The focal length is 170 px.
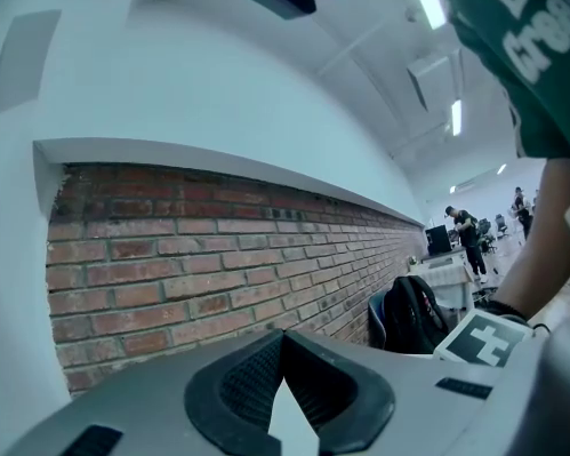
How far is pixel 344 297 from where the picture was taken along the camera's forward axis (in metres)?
0.809

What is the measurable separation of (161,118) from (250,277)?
0.554 m

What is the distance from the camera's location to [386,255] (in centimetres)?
140.5

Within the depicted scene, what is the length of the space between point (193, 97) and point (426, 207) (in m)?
4.636

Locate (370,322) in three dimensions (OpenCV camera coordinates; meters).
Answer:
(0.530, 0.567, 0.901)

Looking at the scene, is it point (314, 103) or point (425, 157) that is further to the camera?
point (425, 157)

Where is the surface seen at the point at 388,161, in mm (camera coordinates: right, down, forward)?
(1542, -1012, 2328)

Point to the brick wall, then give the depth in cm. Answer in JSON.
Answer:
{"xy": [195, 265], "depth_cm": 44.0}

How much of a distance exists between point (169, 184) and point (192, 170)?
0.099 m

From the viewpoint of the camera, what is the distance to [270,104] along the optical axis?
78.0cm

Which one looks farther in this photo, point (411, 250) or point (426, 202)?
point (426, 202)

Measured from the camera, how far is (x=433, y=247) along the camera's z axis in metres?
2.389

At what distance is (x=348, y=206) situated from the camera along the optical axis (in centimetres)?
121.2

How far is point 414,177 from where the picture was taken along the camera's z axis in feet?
11.751

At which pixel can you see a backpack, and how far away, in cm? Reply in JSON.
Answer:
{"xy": [412, 312], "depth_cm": 71.4}

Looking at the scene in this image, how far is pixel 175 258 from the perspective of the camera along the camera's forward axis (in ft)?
1.354

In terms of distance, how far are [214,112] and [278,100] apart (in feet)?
1.618

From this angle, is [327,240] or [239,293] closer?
[239,293]

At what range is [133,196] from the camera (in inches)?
15.49
